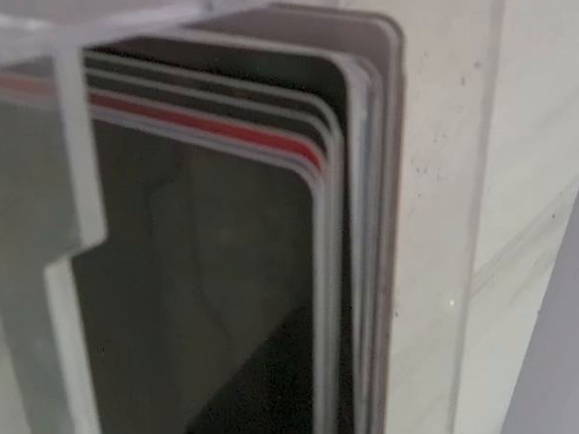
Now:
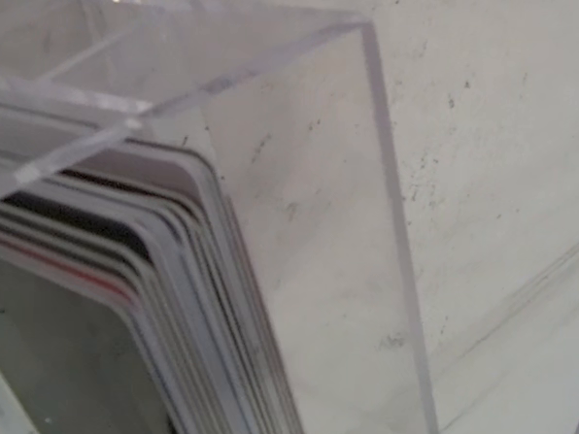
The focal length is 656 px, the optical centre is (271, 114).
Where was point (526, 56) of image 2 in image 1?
[508, 42]
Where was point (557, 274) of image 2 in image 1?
[509, 256]
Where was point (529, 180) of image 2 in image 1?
[500, 162]
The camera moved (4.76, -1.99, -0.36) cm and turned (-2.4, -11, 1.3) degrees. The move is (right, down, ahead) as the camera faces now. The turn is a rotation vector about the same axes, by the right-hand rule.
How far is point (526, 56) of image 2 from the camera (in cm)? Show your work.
Same point in image 1: (508, 42)
Lens distortion: small
Corrected for the turn = (508, 42) rotated by (2.4, 11, -1.3) degrees = (663, -2)
Shift in x = 663 - 526 = 137 px
Pixels from centre = 663 - 271 = 392 px
Depth = (focal length · move right - pixels from centre · move ahead) / shift = (656 · 4.76 - 392 · (-0.36)) / 137 = (3122.56 - (-141.12)) / 137 = 3263.68 / 137 = 23.8 cm
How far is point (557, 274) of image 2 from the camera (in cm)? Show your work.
Same point in image 1: (509, 256)
Lens distortion: small, but non-square pixels can throw off triangulation
Depth ≈ 30.4 cm
